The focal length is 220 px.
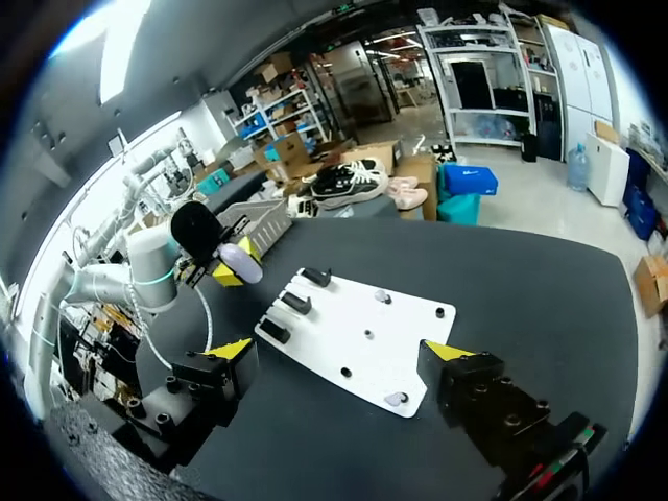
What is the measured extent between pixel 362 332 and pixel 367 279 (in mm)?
104

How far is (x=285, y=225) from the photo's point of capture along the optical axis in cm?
60.1

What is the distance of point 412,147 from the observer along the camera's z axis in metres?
2.80

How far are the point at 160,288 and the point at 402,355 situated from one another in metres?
0.44

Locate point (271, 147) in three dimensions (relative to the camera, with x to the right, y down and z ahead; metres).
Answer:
(-0.835, -1.436, 2.406)

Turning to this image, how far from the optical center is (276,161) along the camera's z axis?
252.4cm

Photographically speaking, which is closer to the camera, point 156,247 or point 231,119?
point 156,247

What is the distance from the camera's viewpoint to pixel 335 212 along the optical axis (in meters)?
0.83

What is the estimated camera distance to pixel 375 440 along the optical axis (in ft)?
0.62

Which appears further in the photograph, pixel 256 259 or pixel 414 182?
pixel 414 182

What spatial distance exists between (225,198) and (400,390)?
1441 mm

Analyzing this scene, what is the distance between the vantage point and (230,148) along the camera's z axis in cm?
327.1

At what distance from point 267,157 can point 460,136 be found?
2.64m

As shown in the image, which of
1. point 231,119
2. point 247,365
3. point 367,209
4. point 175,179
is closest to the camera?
point 247,365

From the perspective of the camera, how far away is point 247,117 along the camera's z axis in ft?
11.60

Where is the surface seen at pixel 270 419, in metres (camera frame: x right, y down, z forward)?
(-0.096, 0.223, 0.244)

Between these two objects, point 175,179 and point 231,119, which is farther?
point 231,119

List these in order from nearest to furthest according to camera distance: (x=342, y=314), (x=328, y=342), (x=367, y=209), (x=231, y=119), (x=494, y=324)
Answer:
(x=494, y=324)
(x=328, y=342)
(x=342, y=314)
(x=367, y=209)
(x=231, y=119)

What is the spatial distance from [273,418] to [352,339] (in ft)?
0.54

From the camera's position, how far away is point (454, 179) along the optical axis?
108.9 cm

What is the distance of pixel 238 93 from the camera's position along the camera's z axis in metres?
3.62

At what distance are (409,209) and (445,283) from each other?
2.119 ft

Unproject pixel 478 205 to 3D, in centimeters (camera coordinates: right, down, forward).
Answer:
(89.0, -36.3, 116.5)
